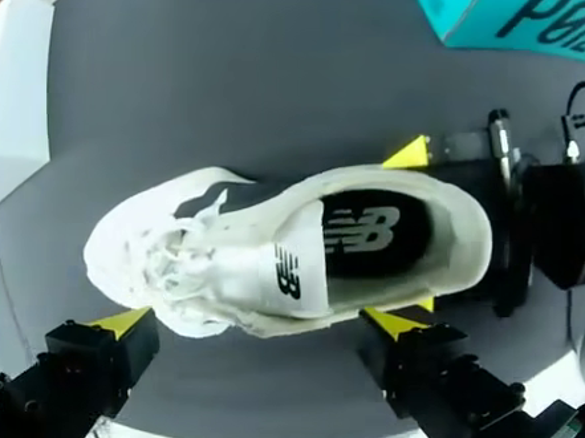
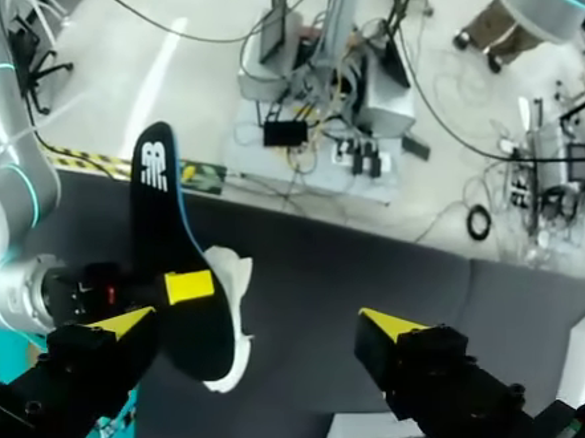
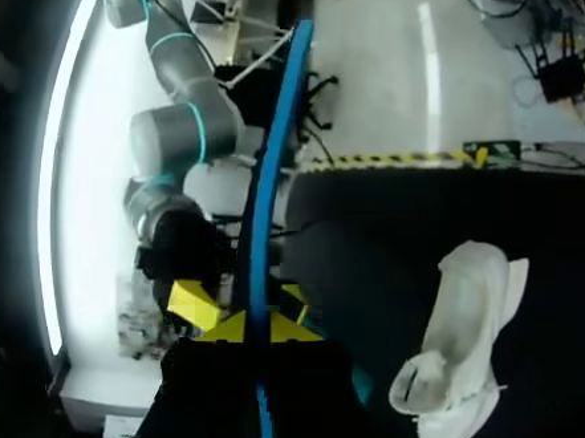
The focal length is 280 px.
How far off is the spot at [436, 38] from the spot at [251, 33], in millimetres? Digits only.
2291
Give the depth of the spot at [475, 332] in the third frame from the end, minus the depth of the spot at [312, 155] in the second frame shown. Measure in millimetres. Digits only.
-996
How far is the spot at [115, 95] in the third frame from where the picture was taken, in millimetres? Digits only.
2372
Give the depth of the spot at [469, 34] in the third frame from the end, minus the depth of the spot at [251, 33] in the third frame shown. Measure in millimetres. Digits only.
-2485
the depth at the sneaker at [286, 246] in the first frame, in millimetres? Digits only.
118
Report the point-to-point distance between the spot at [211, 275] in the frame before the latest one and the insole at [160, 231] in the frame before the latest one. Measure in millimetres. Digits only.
63
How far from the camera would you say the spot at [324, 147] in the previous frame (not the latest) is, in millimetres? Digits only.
1217
